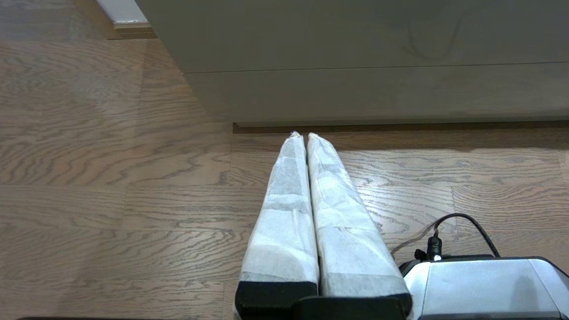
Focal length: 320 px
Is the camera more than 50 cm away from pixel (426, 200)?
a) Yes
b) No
a)
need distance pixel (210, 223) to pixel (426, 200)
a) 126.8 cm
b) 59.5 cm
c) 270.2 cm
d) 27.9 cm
b)
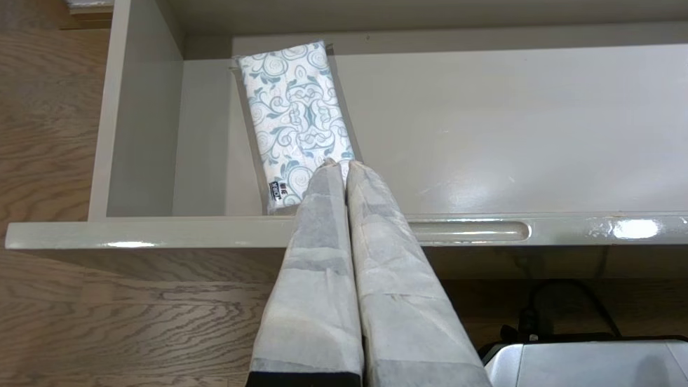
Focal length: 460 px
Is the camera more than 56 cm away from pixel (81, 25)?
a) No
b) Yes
b)
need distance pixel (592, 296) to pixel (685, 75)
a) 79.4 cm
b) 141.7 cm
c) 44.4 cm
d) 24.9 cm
c)
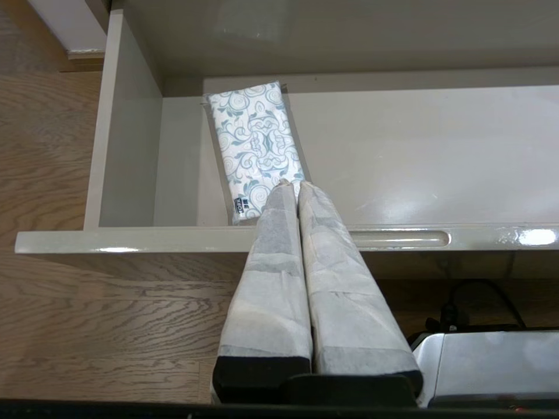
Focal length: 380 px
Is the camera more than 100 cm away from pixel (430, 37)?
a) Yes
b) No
b)
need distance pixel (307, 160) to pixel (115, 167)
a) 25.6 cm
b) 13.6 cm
a)
